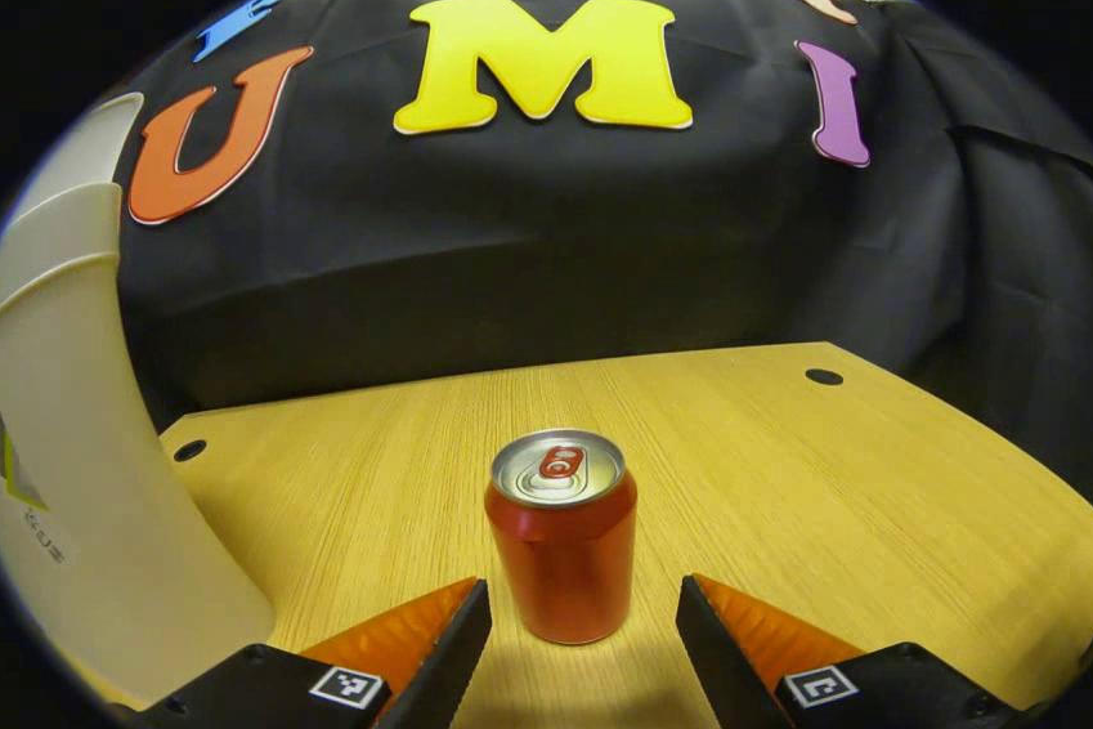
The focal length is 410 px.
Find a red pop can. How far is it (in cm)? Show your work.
Position in the image: (564, 486)
Endpoints: (493, 536), (632, 536)
Apparent size = 632 - 493 = 139 px
Actual size ≈ 5.6 cm
Depth = focal length · actual size / apparent size = 410 · 5.6 / 139 = 16.5 cm
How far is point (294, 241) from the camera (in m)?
0.330
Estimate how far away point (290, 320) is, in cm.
37.7
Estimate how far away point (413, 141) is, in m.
0.315
